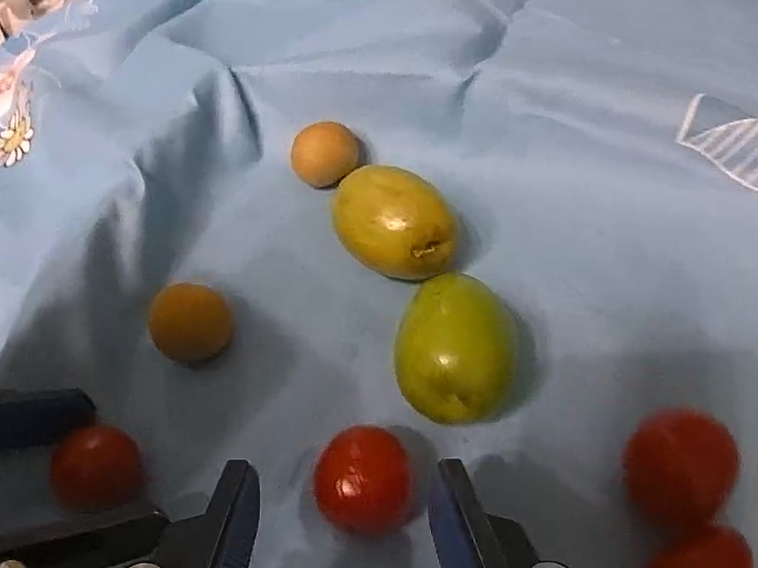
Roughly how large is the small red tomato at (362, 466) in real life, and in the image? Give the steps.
True size ~ 2.6 cm
Opposite edges: (362, 426), (362, 534)
Apparent size = 534 - 426 = 108 px
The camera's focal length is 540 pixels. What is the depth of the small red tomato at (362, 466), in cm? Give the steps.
Distance from the camera = focal length * true size / apparent size = 540 * 2.6 / 108 = 13.0 cm
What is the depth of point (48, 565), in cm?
10.3
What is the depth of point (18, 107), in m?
0.295
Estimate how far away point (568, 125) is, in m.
0.176
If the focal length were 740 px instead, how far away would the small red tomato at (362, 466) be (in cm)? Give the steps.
Distance from the camera = focal length * true size / apparent size = 740 * 2.6 / 108 = 17.8 cm
